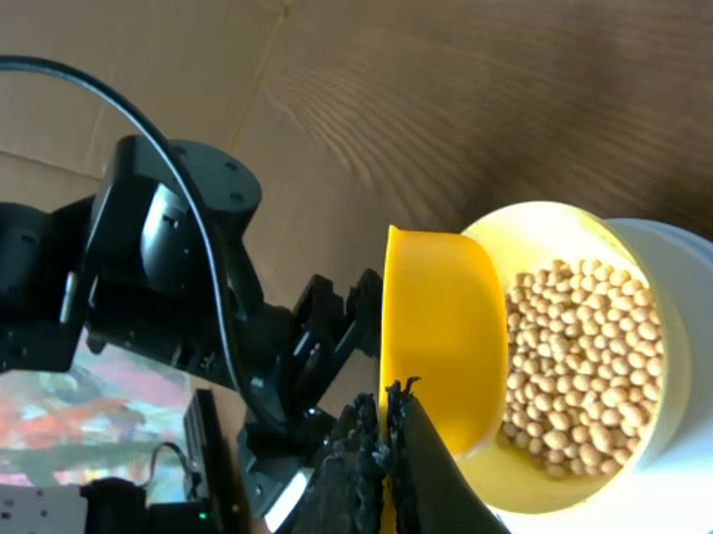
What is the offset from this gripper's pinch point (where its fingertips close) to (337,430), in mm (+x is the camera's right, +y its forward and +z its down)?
(-5, -14, -7)

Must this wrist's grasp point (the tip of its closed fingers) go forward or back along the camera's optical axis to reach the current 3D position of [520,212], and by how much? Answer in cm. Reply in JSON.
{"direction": "forward", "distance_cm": 10.3}

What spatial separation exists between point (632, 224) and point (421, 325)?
0.144 metres

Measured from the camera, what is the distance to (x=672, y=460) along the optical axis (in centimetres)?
17.1

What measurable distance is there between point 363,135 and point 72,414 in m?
0.963

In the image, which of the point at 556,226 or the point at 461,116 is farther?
the point at 461,116

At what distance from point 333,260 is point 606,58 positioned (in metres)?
0.294

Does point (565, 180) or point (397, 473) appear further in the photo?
point (565, 180)

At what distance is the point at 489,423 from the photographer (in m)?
0.114

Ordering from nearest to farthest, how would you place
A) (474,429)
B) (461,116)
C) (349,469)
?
(349,469) → (474,429) → (461,116)

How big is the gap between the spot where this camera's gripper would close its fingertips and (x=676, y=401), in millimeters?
124

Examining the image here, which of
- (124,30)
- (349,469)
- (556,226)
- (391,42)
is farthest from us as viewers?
(124,30)

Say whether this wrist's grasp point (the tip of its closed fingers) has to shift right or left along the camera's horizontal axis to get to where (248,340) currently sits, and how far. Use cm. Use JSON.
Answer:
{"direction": "left", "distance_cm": 6.2}

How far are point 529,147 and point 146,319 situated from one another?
253 millimetres

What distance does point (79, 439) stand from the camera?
109.3 centimetres

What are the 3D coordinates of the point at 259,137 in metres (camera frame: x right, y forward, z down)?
(-0.157, 0.781, -0.210)

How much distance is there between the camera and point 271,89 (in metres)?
0.788

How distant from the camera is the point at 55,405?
1039 millimetres

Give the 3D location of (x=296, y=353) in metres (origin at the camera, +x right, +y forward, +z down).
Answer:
(-0.033, 0.268, 0.048)

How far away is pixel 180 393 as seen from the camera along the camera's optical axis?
1.151 metres

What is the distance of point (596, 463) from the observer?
18.6 cm

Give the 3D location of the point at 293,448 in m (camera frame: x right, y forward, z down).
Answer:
(-0.030, 0.230, 0.086)

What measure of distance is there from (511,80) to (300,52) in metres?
0.463

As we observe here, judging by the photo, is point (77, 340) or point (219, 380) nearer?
point (77, 340)

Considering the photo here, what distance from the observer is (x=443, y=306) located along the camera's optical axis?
4.58 inches

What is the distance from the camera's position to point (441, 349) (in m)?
0.113

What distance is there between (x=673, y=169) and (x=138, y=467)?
51.12 inches
